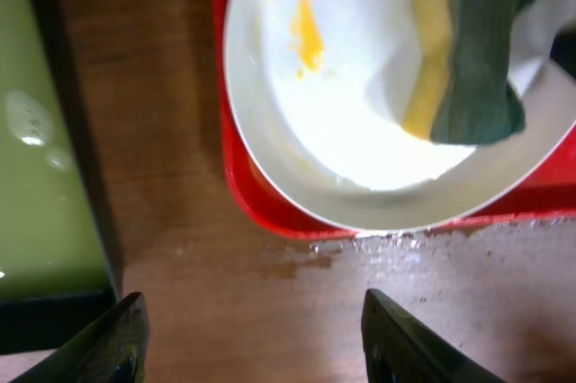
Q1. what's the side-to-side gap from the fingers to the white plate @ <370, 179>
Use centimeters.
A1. Right 6.5 centimeters

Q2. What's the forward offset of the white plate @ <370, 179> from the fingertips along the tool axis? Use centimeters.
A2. 12.0 centimeters

